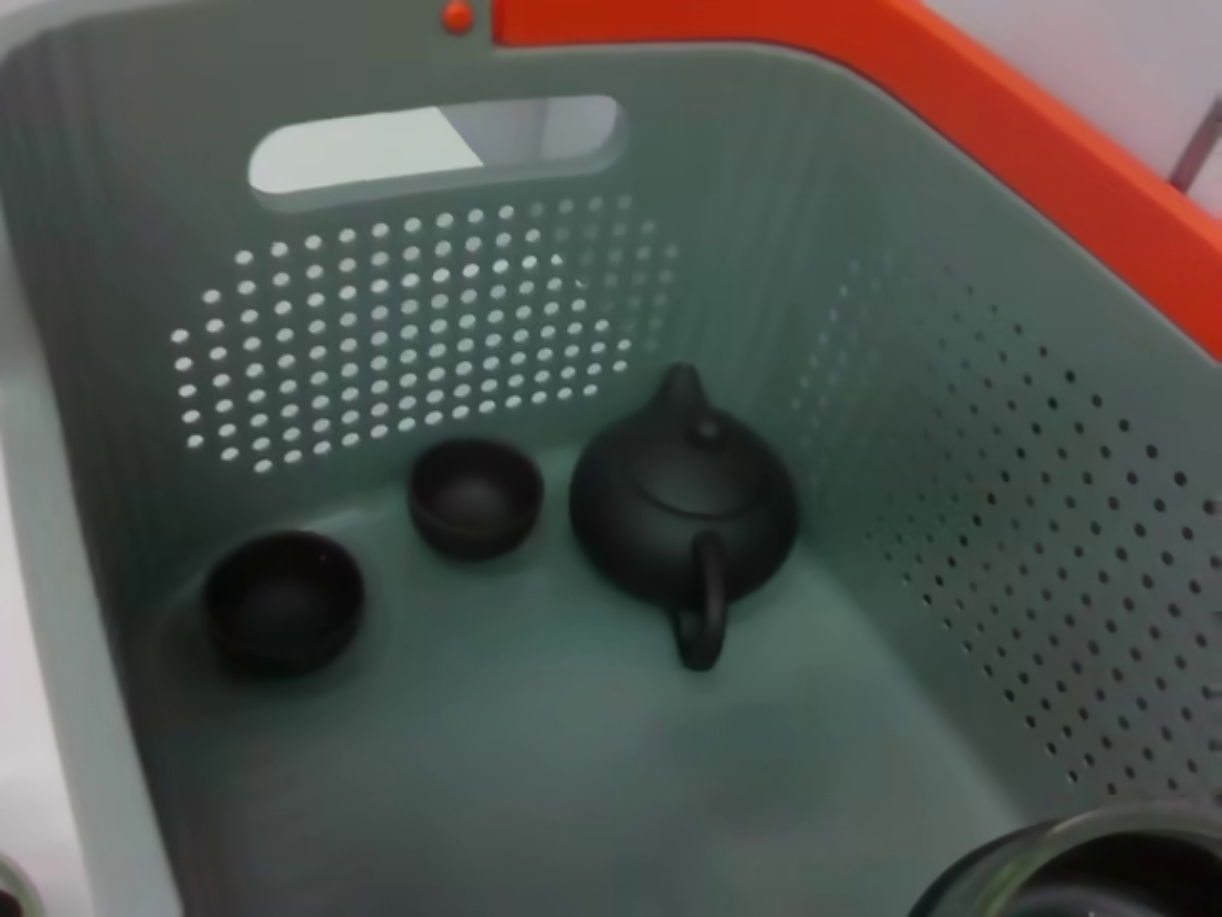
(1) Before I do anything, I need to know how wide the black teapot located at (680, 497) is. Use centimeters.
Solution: 8.2 centimeters
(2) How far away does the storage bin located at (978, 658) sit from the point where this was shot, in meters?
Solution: 0.391 meters
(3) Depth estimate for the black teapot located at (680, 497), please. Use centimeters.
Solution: 40.9 centimeters
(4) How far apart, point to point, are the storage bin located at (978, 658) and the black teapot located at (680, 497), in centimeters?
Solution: 11.4 centimeters
